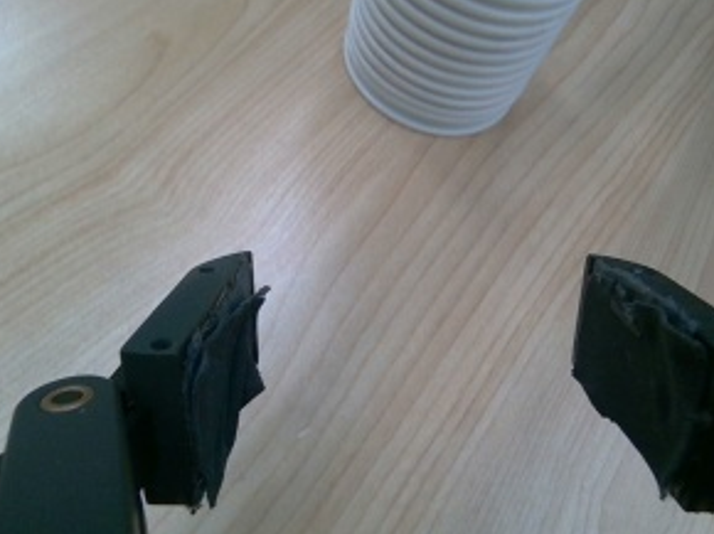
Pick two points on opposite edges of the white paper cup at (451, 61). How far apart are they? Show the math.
Actual size ≈ 7.0 cm
Endpoints: (345, 61), (540, 61)
Size in the image = 540 − 345 = 195 px
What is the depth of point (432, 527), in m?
0.148
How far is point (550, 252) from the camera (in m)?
0.192
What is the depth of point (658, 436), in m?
0.077
